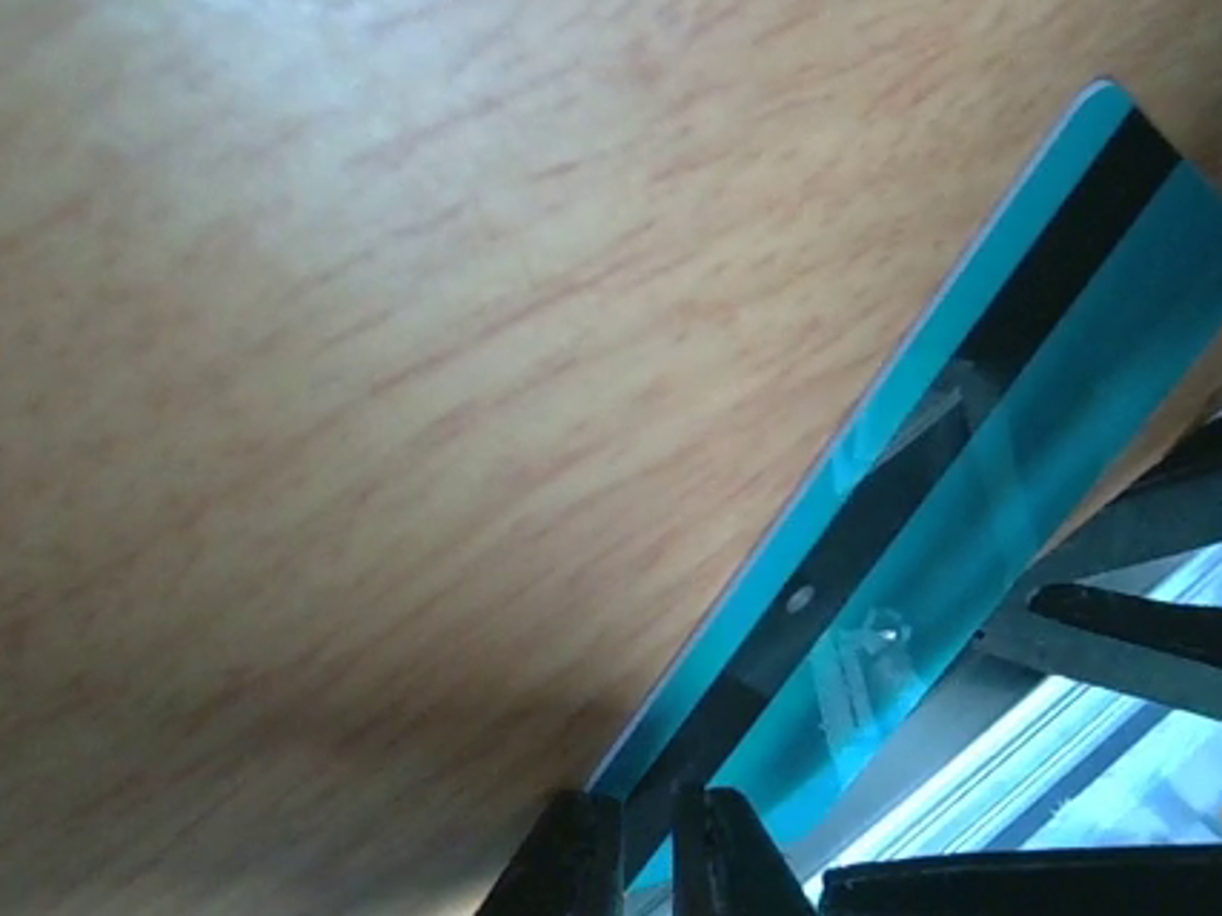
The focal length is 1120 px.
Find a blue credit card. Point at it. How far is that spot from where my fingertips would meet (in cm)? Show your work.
Where the fingertips would meet: pixel (645, 846), depth: about 9.5 cm
Blue credit card: pixel (1108, 270), depth: about 9.2 cm
Ahead = object depth - fingertip depth = 9.2 - 9.5 = -0.3 cm
Right of the fingertips: about 3.8 cm
Down from the fingertips: about -4.9 cm
Straight-line distance = sqrt(ahead^2 + right^2 + down^2) = sqrt((-0.3)^2 + 3.8^2 + (-4.9)^2) = 6.2 cm
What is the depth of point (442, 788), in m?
0.080
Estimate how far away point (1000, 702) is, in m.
0.166
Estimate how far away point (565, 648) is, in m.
0.078
